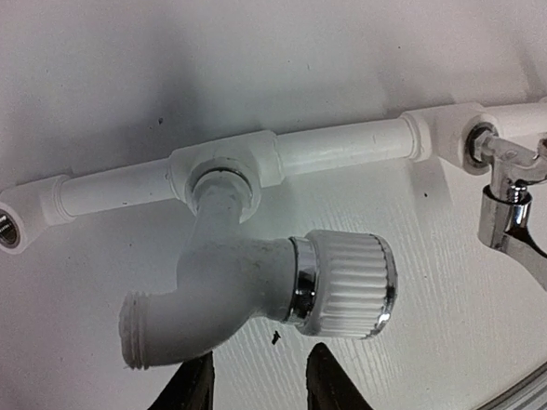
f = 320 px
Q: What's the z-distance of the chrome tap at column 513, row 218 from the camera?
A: 5.1 inches
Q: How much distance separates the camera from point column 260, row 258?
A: 3.5 inches
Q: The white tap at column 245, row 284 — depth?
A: 3.3 inches
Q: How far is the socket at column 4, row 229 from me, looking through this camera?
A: 6.0 inches
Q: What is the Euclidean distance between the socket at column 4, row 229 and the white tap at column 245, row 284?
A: 7.1 inches
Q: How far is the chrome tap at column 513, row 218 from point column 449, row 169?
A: 3.4 inches
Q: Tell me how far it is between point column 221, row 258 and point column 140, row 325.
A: 1.1 inches
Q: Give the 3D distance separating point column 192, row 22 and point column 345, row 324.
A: 8.7 inches
